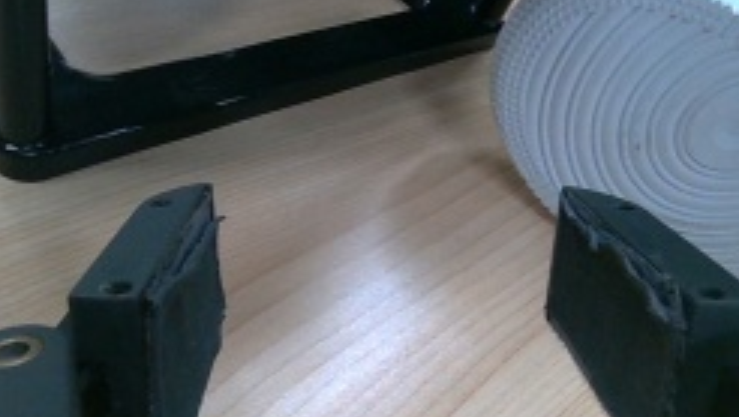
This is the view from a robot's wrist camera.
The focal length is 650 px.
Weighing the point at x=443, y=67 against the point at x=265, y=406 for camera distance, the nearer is the point at x=265, y=406.
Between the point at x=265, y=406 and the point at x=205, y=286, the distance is 10.5 cm.
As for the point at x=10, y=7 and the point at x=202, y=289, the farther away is the point at x=10, y=7.
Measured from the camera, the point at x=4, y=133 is 20.2 cm away.
